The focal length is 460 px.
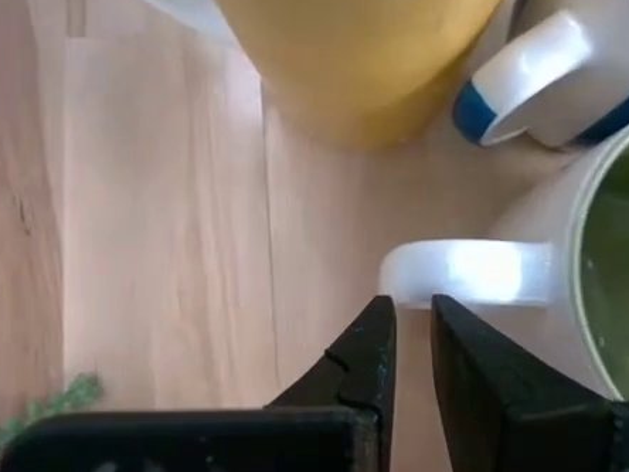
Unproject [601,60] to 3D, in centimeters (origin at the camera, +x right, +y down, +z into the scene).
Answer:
(7.7, -4.8, 11.5)

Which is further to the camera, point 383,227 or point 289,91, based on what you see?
point 383,227

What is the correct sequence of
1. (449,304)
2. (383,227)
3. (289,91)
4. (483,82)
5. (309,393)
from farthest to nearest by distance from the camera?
(383,227), (289,91), (483,82), (449,304), (309,393)

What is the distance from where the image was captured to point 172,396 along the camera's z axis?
9.17 inches

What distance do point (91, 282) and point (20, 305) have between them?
0.04m

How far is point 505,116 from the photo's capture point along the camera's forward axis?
0.395 feet

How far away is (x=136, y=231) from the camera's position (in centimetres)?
24.9

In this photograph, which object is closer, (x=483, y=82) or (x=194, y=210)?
(x=483, y=82)

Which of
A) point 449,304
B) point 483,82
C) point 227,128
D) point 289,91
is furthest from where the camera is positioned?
point 227,128

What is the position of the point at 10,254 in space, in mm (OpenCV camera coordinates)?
(-153, 9, 253)

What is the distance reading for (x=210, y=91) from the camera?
0.849 feet

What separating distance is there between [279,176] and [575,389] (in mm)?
156

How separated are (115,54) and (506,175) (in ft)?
0.72

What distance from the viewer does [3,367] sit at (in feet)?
0.80

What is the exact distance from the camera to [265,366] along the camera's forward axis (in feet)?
0.76

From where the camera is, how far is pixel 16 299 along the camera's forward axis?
0.25 m

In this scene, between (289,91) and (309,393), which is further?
(289,91)

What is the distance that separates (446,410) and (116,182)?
8.65 inches

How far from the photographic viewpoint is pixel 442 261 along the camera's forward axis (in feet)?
0.39

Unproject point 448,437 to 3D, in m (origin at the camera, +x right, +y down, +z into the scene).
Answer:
(0.026, 0.039, 0.087)

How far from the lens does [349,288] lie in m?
0.19

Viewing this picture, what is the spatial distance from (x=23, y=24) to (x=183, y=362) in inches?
8.16

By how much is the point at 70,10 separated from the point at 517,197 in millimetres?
263
